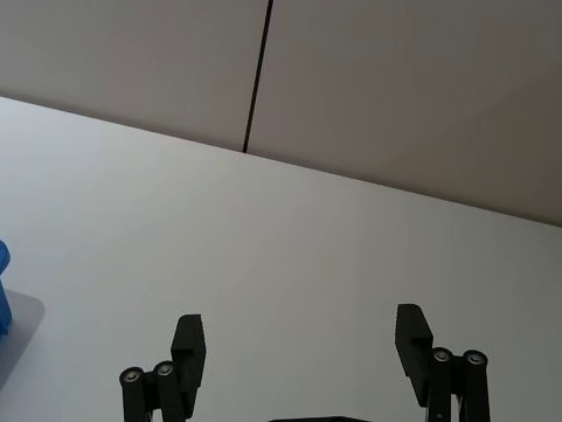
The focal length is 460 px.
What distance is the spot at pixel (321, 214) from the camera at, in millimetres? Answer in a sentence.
Measured from the camera, the spot at pixel (321, 214) is 465 millimetres away.
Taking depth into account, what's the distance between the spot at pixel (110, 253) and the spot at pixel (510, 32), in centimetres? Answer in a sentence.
A string stretched from the spot at pixel (110, 253) to the spot at pixel (510, 32) would measure 39.4 centimetres.
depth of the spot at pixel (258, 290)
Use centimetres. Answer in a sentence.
The camera is separated from the spot at pixel (258, 290) by 38.4 centimetres.
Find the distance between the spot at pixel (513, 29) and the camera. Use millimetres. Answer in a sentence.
The camera sees the spot at pixel (513, 29) at a depth of 397 millimetres.
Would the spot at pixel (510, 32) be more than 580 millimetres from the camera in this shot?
no
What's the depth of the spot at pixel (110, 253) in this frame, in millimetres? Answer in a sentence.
The depth of the spot at pixel (110, 253) is 384 millimetres.
